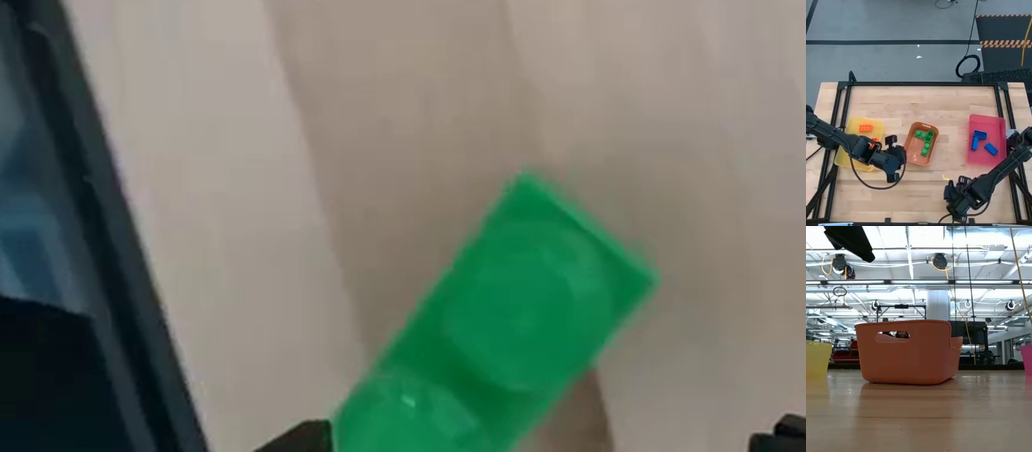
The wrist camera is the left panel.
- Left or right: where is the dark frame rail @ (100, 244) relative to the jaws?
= left
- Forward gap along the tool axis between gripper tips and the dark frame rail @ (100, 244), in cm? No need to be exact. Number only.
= 7
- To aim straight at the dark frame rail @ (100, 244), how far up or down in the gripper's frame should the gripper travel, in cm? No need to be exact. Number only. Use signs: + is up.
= +1
